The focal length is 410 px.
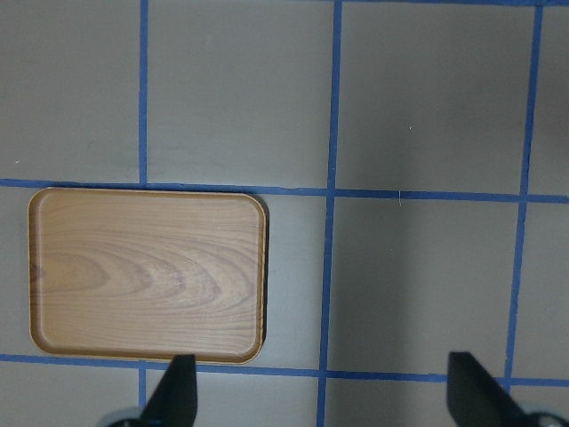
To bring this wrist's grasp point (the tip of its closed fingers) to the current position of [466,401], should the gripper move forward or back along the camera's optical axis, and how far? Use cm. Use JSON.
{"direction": "back", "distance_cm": 2.9}

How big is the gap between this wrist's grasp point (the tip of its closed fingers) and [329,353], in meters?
0.405

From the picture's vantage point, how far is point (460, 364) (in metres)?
0.137

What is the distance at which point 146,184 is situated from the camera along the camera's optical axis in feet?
1.751

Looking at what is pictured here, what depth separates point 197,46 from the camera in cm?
51.7

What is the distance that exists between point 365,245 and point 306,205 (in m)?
0.092

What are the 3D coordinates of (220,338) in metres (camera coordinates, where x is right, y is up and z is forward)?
(-0.089, -0.166, 0.544)

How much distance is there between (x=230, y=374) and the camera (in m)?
0.549

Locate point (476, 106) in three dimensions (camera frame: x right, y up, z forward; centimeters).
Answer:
(23.4, 13.2, 51.1)

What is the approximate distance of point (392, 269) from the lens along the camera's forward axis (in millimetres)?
531

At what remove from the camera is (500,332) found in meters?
0.532

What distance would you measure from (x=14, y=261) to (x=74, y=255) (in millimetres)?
84

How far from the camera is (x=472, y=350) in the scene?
1.756 feet

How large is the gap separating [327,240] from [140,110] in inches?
11.52

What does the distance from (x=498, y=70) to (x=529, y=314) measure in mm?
312

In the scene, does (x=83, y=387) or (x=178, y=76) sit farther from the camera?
(x=83, y=387)

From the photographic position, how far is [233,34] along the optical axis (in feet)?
1.689

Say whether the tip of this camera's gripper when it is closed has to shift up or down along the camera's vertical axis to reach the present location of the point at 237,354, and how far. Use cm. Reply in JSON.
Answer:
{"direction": "down", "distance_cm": 12.9}

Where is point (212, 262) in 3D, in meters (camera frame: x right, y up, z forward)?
(-0.099, -0.065, 0.536)

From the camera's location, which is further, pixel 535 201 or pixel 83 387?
pixel 83 387

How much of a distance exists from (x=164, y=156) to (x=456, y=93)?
1.237 feet

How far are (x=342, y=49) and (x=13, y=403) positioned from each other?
2.126ft

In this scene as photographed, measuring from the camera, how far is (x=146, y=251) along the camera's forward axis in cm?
53.9

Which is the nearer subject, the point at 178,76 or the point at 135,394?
the point at 178,76

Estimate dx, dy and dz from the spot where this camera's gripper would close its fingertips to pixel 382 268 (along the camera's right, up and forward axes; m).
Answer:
(0.110, -0.013, 0.370)
